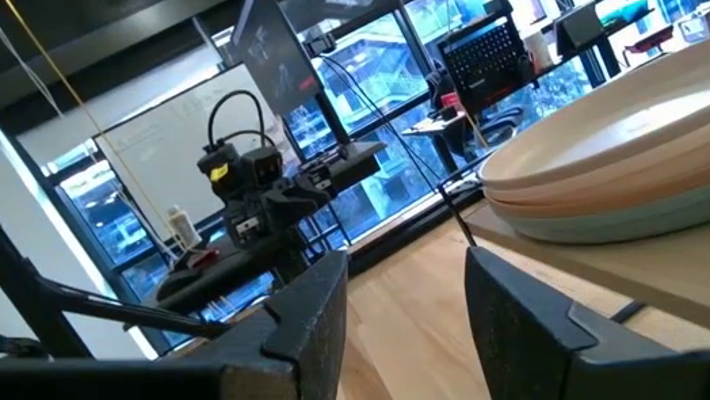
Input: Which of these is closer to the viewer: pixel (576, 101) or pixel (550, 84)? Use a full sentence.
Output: Of pixel (576, 101) and pixel (550, 84), the lower depth value goes to pixel (576, 101).
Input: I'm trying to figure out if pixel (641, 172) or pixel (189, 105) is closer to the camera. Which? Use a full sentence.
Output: In the comparison between pixel (641, 172) and pixel (189, 105), the closer to the camera is pixel (641, 172).
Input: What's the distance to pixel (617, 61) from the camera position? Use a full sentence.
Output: As far as I can tell, pixel (617, 61) is 2.88m from the camera.
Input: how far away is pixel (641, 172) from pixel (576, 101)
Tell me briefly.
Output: The estimated distance from pixel (641, 172) to pixel (576, 101) is 0.18m.
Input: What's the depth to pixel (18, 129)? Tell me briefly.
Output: The depth of pixel (18, 129) is 3.27m.
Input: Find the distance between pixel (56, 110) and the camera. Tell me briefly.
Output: The camera sees pixel (56, 110) at a depth of 3.28m.
